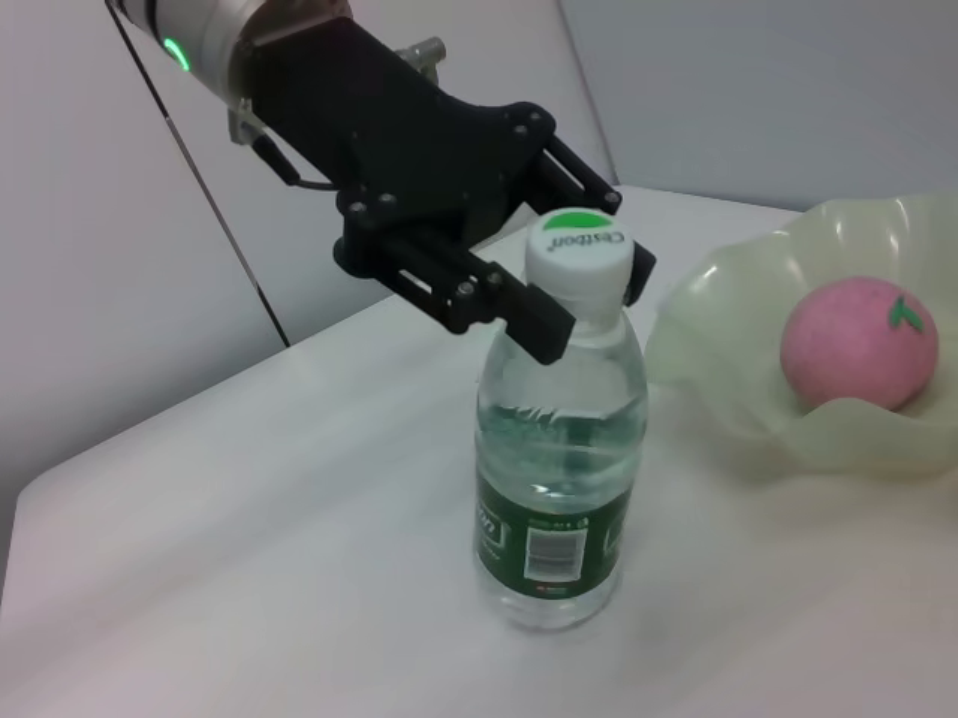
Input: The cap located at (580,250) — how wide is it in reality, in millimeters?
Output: Approximately 33 millimeters.
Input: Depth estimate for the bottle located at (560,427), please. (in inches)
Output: Approximately 12.2 inches.
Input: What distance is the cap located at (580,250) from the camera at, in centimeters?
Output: Approximately 28.4 centimeters.
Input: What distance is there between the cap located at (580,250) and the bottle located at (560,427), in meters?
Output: Approximately 0.063 meters.
